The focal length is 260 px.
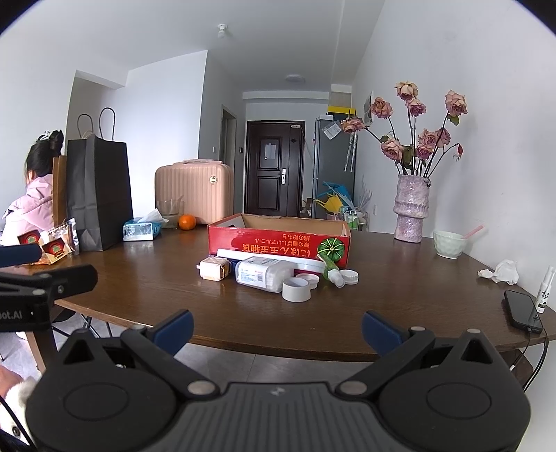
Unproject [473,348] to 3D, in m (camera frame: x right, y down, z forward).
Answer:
(0.068, 0.034, 0.067)

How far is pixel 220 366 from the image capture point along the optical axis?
3.653ft

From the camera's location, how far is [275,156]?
16.205 ft

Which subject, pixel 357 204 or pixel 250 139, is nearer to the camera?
pixel 357 204

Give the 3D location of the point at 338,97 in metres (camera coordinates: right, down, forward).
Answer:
(0.936, -2.435, 3.514)

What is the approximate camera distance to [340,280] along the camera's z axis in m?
0.43

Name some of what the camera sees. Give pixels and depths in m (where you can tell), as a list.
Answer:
- clear plastic container (262, 274)
- bowl (448, 243): 0.640 m
- open red cardboard box (278, 240): 0.561 m
- phone (523, 311)
- brown table (146, 278): 0.445 m
- green bottle (330, 271): 0.462 m

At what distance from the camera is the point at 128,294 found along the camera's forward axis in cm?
37.4

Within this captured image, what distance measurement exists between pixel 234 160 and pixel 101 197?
413.7 cm

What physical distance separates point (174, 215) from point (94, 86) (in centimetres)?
376.8

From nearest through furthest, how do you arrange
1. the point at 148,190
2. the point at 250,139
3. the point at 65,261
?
1. the point at 65,261
2. the point at 148,190
3. the point at 250,139

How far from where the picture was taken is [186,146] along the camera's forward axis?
2.90 m

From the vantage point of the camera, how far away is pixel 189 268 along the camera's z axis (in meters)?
0.51

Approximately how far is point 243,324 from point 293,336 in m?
0.07

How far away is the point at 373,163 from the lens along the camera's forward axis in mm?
2248

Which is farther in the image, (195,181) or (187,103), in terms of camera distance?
(187,103)

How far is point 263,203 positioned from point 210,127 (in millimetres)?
2270

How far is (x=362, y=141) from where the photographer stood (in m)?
2.72
